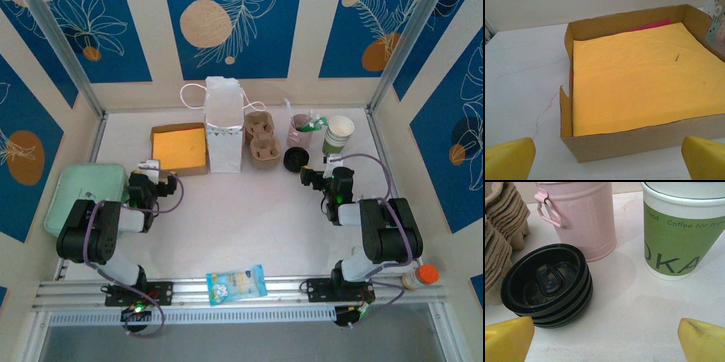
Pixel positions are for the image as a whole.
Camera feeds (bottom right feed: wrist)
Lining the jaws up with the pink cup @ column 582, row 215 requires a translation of three centimetres to the left and five centimetres up.
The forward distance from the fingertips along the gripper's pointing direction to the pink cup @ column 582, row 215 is eleven centimetres.
